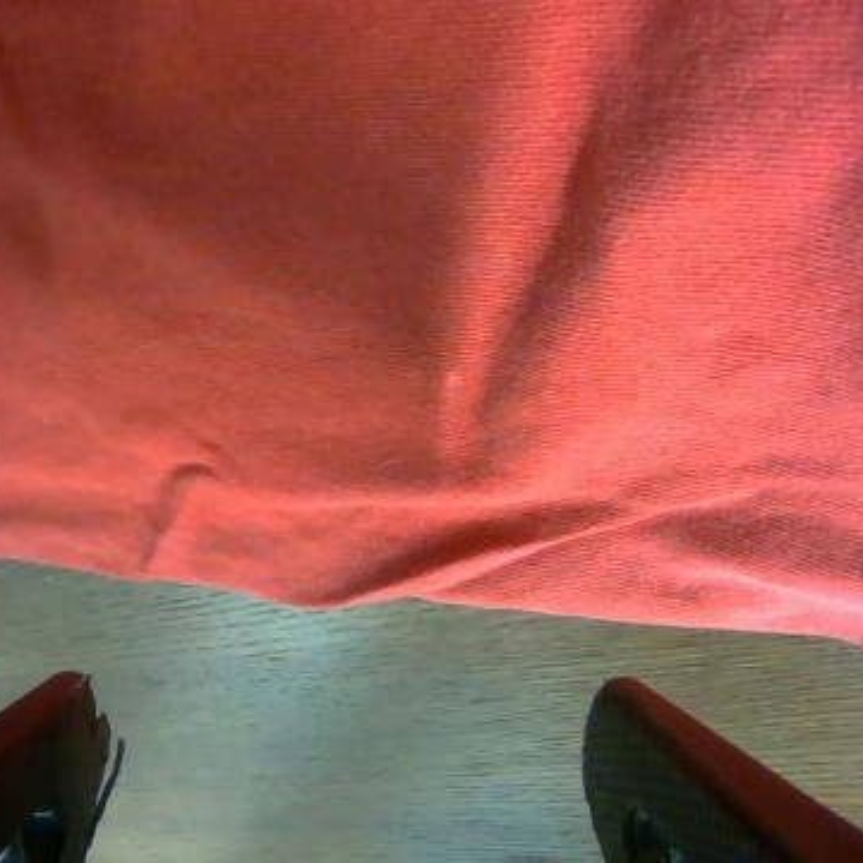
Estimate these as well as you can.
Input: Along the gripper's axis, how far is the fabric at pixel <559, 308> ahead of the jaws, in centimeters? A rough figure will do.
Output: 4 centimeters.
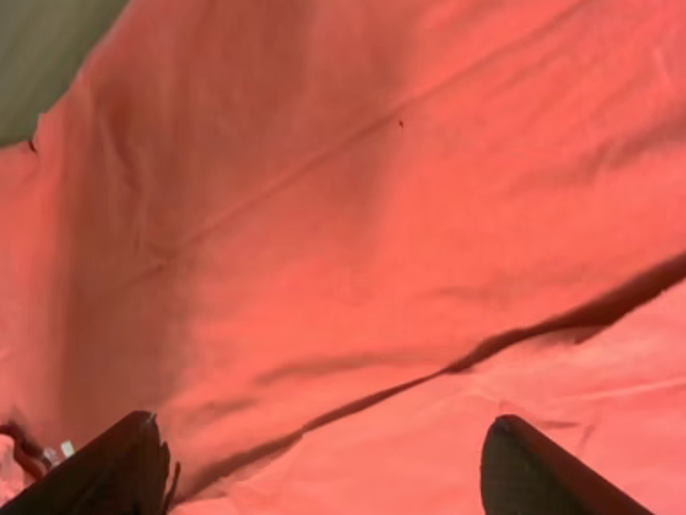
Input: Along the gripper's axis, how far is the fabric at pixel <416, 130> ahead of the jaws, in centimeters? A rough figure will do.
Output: 17 centimeters.
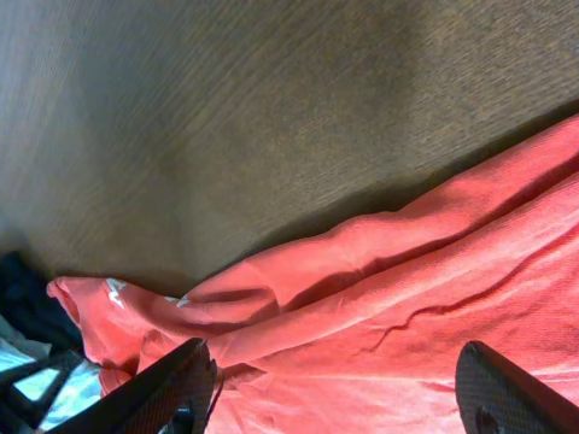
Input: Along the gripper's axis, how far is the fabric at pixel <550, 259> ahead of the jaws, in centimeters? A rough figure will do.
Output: 6 centimeters.
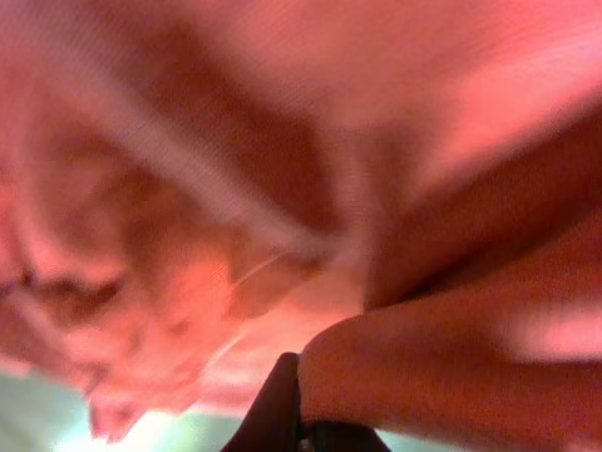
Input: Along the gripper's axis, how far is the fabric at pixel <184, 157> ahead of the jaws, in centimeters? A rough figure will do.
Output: 3 centimeters.
